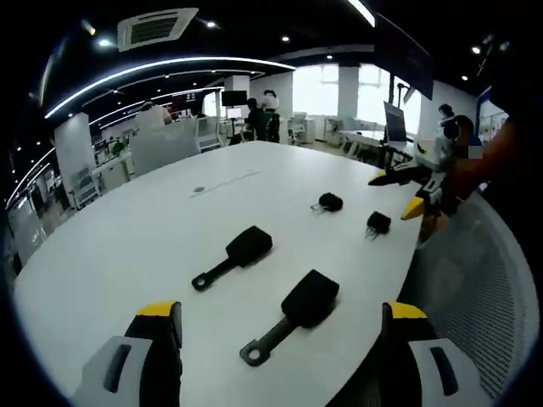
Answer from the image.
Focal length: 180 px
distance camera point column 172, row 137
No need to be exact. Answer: 91 centimeters
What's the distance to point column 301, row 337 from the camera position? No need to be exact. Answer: 19 centimeters
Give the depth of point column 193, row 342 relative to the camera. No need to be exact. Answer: 17 centimeters
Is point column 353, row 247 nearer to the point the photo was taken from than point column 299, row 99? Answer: yes
